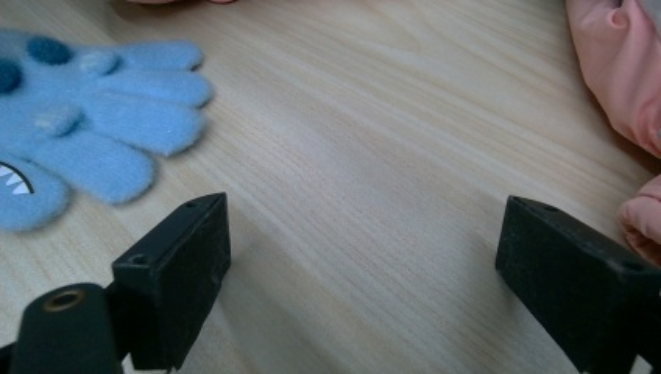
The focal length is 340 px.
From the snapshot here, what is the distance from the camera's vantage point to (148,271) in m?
0.056

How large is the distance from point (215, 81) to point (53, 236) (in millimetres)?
79

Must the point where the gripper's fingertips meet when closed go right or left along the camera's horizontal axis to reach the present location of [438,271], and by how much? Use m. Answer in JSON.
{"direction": "right", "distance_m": 0.024}

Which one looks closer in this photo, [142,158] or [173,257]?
[173,257]

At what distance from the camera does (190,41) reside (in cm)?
15.1

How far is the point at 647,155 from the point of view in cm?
12.1

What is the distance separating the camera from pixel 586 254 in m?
0.060

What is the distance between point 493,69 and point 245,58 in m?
0.106

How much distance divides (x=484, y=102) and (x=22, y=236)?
169 mm

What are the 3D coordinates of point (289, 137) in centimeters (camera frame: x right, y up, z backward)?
(-1.5, 1.8, -12.6)

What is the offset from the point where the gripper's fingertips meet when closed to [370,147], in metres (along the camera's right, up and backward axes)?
(0.006, 0.021, -0.011)

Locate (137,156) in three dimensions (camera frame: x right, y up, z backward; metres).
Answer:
(-0.065, 0.010, -0.115)

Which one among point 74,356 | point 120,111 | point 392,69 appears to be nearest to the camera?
point 74,356

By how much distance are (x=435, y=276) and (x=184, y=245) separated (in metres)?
0.071

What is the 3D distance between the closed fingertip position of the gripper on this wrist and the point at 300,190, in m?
0.020

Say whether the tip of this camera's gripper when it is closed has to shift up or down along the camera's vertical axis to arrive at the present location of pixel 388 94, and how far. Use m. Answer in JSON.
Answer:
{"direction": "up", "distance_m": 0.044}

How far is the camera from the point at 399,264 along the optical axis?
0.103 meters

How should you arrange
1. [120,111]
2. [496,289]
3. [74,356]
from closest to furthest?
[74,356] < [496,289] < [120,111]

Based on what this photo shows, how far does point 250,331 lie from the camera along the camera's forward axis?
9.4 cm

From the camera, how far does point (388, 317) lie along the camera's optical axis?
0.096 meters

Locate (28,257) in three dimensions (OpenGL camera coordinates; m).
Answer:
(-0.093, -0.022, -0.104)

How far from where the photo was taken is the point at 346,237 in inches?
4.22

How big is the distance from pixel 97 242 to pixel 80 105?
2.05 inches

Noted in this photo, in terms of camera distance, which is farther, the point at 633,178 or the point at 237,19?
the point at 237,19

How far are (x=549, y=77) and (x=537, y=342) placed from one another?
10.7 centimetres

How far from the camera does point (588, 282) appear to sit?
0.060 metres
